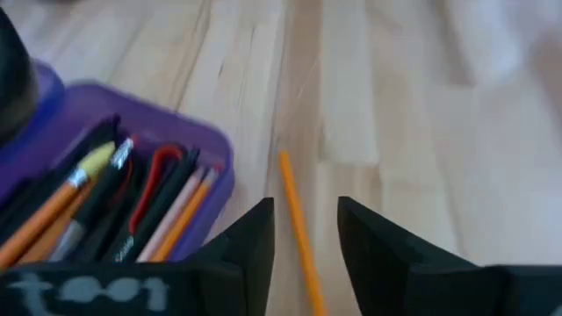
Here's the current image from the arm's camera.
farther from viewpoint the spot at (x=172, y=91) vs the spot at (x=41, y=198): the spot at (x=172, y=91)
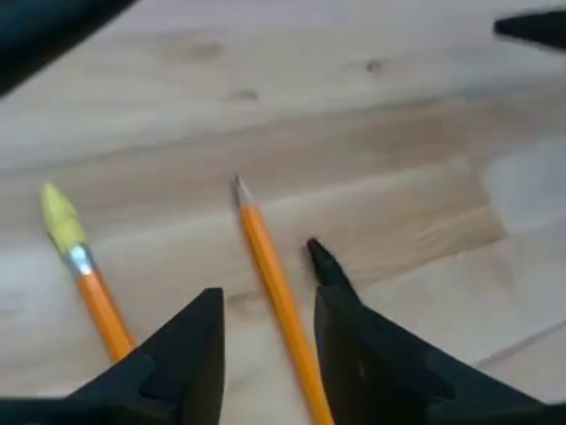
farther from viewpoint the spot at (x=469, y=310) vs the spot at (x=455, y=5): the spot at (x=455, y=5)
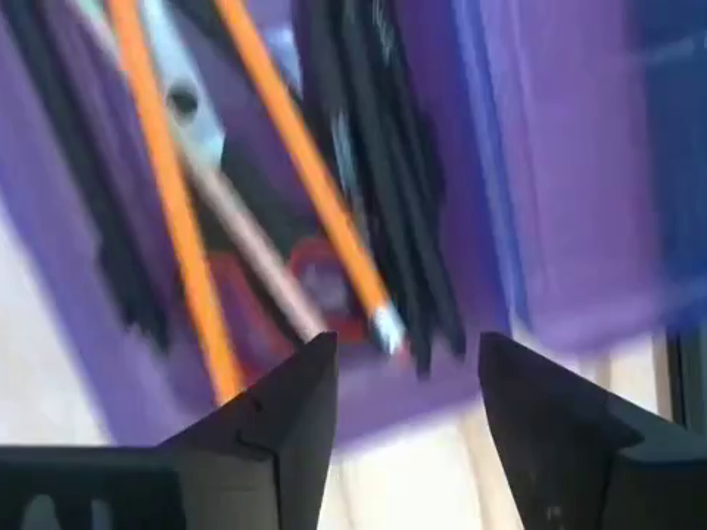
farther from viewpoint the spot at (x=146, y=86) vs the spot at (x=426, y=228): the spot at (x=426, y=228)
